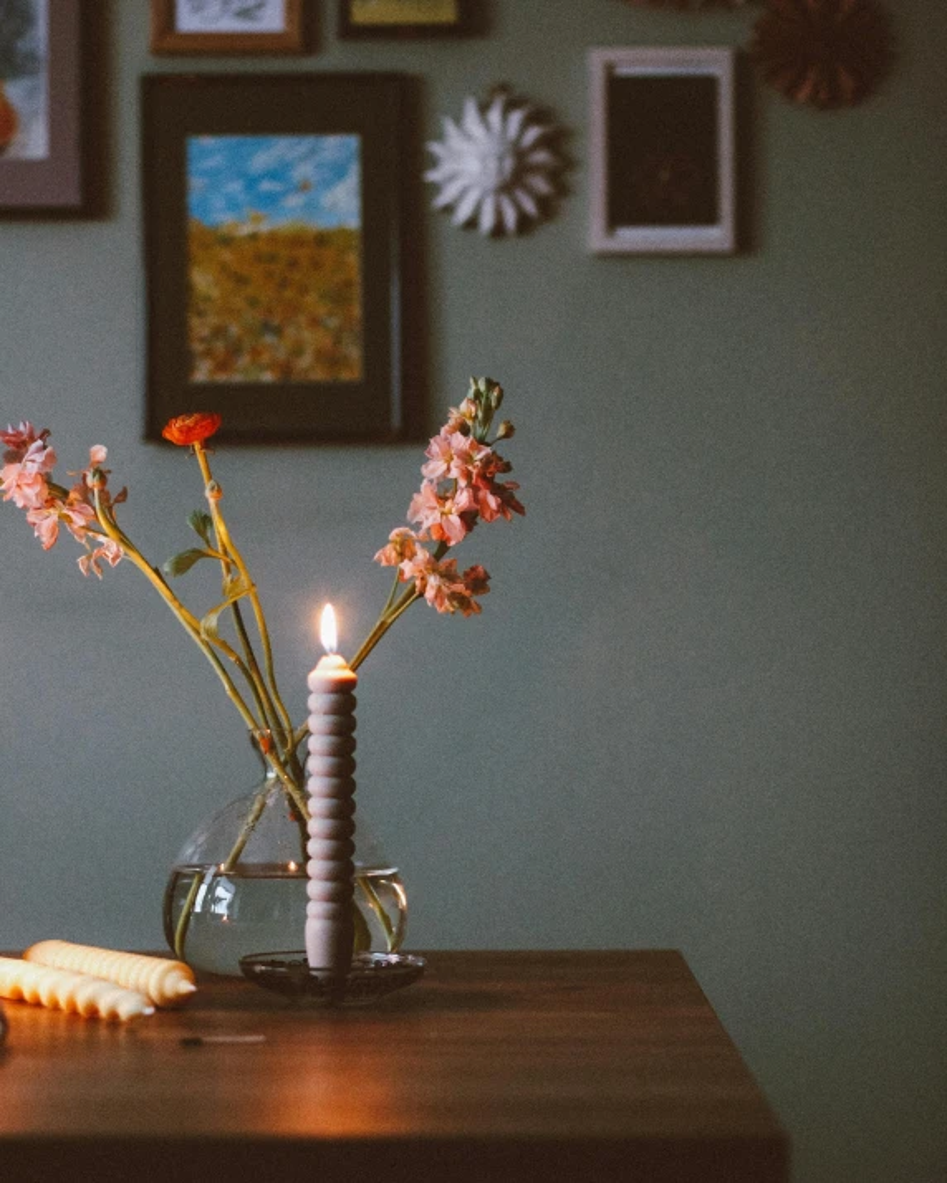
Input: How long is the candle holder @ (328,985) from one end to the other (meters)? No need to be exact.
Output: 0.1 m
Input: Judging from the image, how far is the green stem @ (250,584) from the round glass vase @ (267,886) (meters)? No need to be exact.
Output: 0.2 m
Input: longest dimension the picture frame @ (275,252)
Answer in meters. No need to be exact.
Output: 0.3 m
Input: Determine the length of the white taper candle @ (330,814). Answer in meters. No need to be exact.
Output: 0.2 m
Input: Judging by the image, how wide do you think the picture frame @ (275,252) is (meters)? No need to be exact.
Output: 0.2 m
